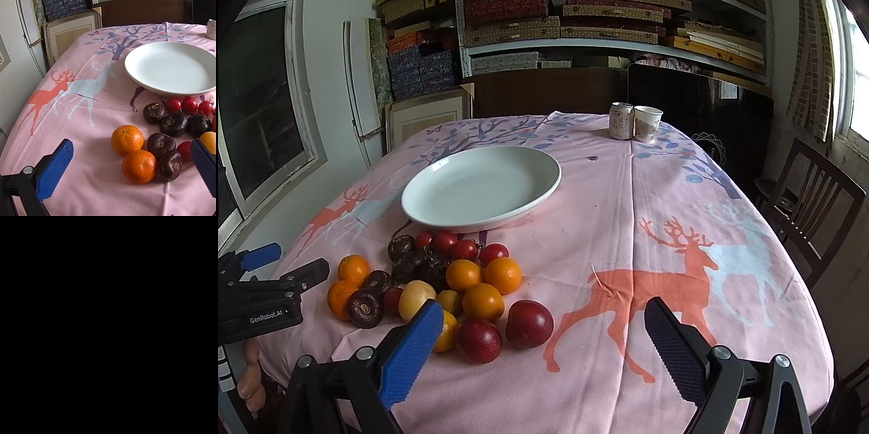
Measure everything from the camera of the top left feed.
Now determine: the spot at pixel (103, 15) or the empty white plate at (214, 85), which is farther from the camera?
the spot at pixel (103, 15)

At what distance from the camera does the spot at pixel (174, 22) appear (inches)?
41.2 in

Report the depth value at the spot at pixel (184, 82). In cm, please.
28.7 cm

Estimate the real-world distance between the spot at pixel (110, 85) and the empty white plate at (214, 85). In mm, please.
240 mm

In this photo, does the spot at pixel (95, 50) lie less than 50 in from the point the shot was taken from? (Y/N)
Y

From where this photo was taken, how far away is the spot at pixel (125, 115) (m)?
0.264 m

